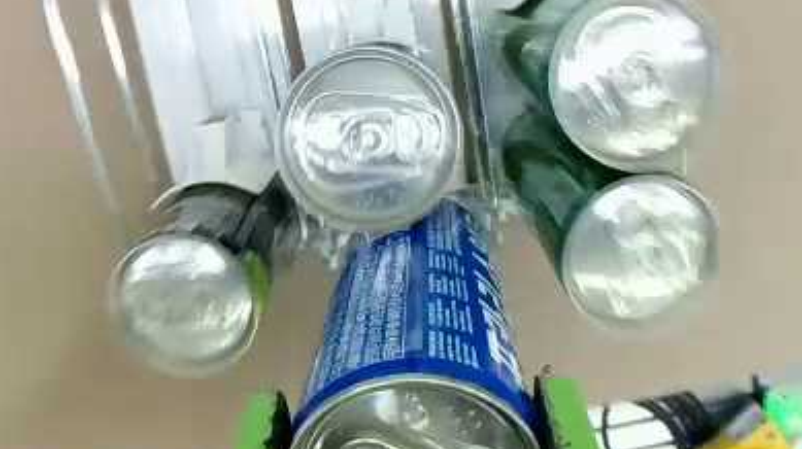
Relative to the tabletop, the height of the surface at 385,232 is 14.4 cm.
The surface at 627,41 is 14.3 cm above the tabletop.
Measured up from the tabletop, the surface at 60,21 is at 0.0 cm.
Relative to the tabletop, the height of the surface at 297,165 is 14.2 cm.
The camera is 34.1 cm above the tabletop.
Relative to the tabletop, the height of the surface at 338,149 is 14.3 cm.
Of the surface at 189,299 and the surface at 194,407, the surface at 194,407 is lower.
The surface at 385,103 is 14.3 cm above the tabletop.
